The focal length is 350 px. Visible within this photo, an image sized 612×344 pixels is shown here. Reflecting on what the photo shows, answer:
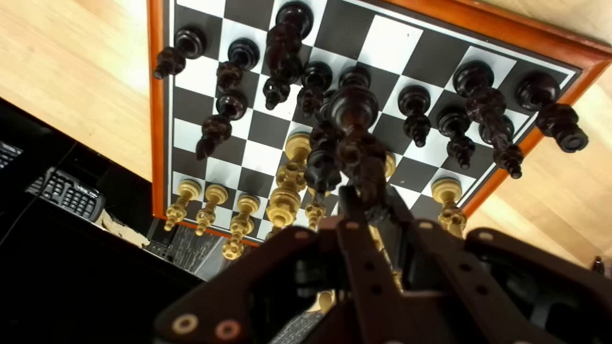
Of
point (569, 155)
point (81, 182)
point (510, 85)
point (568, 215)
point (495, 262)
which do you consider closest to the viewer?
point (495, 262)

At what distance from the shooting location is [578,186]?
367mm

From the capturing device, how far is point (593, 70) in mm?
278

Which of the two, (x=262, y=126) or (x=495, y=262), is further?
(x=262, y=126)

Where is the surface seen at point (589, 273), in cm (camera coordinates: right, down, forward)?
(8.3, 2.9, 10.2)

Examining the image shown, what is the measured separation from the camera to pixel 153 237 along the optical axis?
1.58 m

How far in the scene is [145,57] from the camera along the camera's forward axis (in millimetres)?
349

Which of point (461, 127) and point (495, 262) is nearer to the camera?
point (495, 262)

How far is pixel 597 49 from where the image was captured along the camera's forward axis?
26.9 cm

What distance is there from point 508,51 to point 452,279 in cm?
25.1

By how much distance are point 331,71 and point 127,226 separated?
1410 mm

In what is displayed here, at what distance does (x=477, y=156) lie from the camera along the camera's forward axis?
339 millimetres

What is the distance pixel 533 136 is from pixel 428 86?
0.369ft

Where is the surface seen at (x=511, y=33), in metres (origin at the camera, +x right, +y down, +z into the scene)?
(0.157, -0.107, 0.269)

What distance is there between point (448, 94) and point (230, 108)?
196mm

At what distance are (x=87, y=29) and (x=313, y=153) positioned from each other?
0.26 m

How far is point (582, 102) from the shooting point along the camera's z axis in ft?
1.02

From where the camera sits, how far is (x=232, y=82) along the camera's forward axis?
10.63 inches

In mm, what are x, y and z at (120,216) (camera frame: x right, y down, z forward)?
(-768, 184, 1452)

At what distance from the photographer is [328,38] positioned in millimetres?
290

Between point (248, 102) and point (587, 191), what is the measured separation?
1.194 ft

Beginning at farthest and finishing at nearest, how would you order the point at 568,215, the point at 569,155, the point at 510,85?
the point at 568,215 > the point at 569,155 > the point at 510,85

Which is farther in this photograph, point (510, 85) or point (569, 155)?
point (569, 155)
